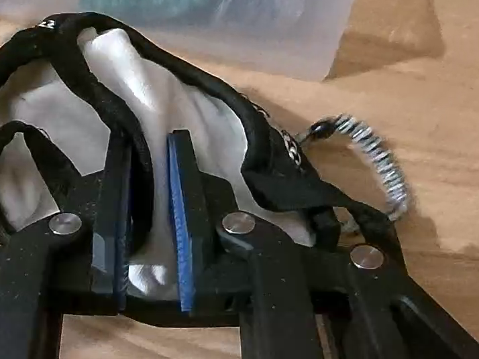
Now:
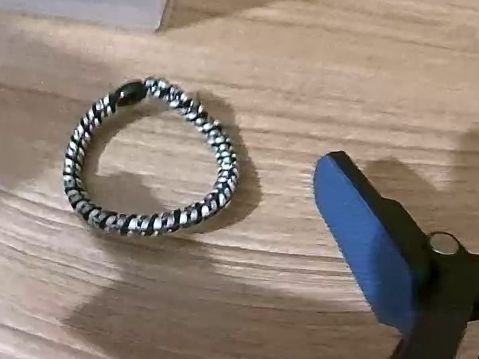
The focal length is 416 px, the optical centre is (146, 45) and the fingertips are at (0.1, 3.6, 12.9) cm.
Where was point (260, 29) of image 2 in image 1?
[403, 82]
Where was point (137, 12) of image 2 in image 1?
[307, 62]
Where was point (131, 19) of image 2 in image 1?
[303, 68]
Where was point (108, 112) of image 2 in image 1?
[306, 143]
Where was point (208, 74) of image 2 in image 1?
[371, 116]
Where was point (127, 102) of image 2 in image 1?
[318, 137]
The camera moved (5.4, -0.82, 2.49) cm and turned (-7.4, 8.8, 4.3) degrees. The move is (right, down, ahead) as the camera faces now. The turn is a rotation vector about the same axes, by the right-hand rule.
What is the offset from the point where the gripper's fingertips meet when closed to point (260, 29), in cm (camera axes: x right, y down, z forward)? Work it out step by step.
In image 1: (403, 82)
Lens distortion: too large to triangulate
Estimated depth ≈ 17.9 cm
Right of the camera = (x - centre x) * depth / focal length = (260 - 146) * 17.9 / 416 = 4.9 cm
Down from the camera = (y - centre y) * depth / focal length = (29 - 45) * 17.9 / 416 = -0.7 cm
Offset = (right, down, depth) - fingertips = (4.9, -0.7, 17.9) - (0.1, 3.6, 12.9) = (4.8, -4.3, 5.0) cm
Between the fingers? no
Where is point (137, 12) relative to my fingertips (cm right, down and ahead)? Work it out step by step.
In image 1: (307, 62)
Lens distortion: too large to triangulate
Estimated depth ≈ 17.5 cm
Right of the camera = (x - centre x) * depth / focal length = (137 - 146) * 17.5 / 416 = -0.4 cm
Down from the camera = (y - centre y) * depth / focal length = (12 - 45) * 17.5 / 416 = -1.4 cm
Offset = (right, down, depth) - fingertips = (-0.4, -1.4, 17.5) - (0.1, 3.6, 12.9) = (-0.5, -5.0, 4.6) cm
Between the fingers? no
